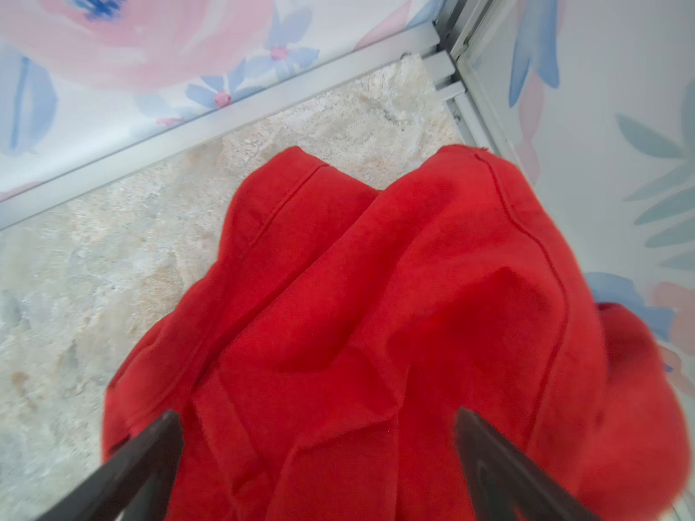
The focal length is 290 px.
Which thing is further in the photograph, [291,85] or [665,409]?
[291,85]

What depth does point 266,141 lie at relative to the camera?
0.731 ft

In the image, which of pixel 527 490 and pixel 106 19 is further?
pixel 106 19

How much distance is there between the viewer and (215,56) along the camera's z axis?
0.198 meters

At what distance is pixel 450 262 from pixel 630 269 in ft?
0.714

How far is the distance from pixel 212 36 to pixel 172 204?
0.111m

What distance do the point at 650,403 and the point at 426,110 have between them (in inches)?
8.23

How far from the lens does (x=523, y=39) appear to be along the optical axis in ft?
0.808

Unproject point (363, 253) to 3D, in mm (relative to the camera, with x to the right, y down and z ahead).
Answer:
(6, -3, 136)

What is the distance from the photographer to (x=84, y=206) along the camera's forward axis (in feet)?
0.665

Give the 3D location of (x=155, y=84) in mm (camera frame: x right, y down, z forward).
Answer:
(-136, -117, 193)

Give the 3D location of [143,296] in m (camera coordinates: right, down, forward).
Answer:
(-0.150, 0.025, 0.201)

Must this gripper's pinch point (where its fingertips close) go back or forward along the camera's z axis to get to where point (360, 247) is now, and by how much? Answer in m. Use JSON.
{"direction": "forward", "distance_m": 0.042}

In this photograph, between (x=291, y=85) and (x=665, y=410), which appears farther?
(x=291, y=85)

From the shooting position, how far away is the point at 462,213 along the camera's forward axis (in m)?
0.129

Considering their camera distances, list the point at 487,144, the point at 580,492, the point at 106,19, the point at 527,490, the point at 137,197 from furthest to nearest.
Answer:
the point at 487,144
the point at 137,197
the point at 106,19
the point at 580,492
the point at 527,490

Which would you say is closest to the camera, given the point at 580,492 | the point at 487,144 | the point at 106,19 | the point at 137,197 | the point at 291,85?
the point at 580,492

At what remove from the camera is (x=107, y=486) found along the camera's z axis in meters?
0.058

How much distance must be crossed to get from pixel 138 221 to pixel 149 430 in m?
0.181

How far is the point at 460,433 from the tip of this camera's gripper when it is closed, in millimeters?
46

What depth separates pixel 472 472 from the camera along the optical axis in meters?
0.091

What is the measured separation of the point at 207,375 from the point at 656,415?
6.40 inches

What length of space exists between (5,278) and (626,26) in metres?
0.440

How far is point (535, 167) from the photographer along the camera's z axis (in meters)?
0.285

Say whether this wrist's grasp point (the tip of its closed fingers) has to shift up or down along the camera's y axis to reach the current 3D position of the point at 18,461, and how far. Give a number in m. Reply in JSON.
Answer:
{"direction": "down", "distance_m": 0.081}

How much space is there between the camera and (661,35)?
17.9cm

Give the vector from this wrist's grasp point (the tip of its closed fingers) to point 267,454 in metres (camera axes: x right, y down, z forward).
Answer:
(-0.021, 0.020, 0.016)
